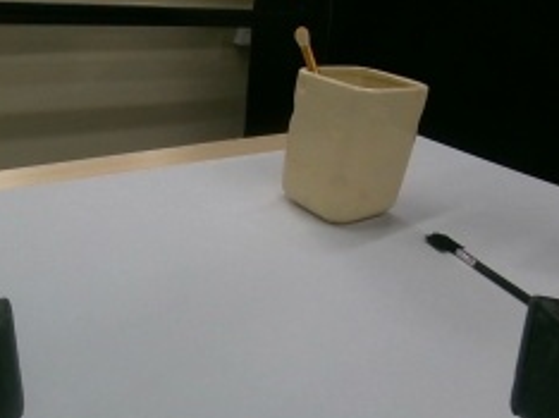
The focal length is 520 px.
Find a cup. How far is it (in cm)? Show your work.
Pixel: (352, 142)
Edge pixels: (287, 133), (410, 155)
Span in the image = sqrt((410 - 287)^2 + (155 - 133)^2) = 125 px
Actual span ≈ 10.0 cm
Distance = focal length * actual span / span in the image = 520 * 10.0 / 125 = 41.6 cm
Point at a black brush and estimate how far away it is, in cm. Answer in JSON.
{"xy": [481, 268], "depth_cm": 38.7}
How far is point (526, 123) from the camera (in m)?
0.942
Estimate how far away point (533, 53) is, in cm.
90.8
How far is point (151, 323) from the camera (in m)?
0.296
